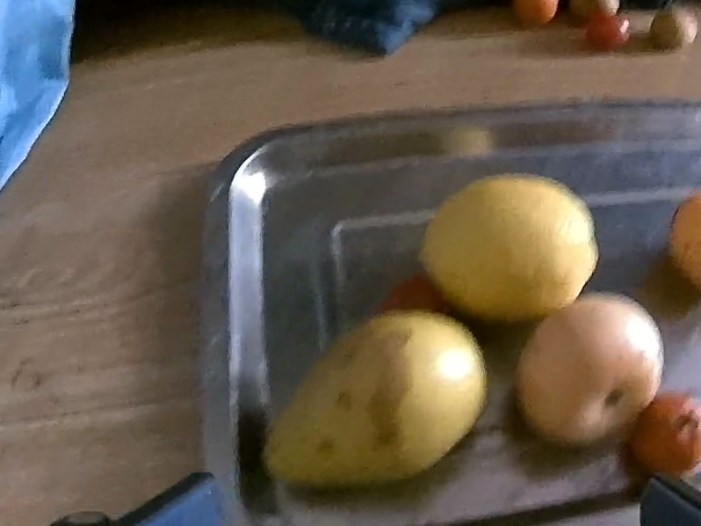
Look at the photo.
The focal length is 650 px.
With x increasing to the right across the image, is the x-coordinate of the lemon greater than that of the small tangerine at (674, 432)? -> no
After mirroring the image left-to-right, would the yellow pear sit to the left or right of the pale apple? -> right
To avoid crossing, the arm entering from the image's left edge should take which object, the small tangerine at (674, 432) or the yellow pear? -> the yellow pear
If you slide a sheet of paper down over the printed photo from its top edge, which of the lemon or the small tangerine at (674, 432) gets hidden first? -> the lemon
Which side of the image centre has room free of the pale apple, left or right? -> left
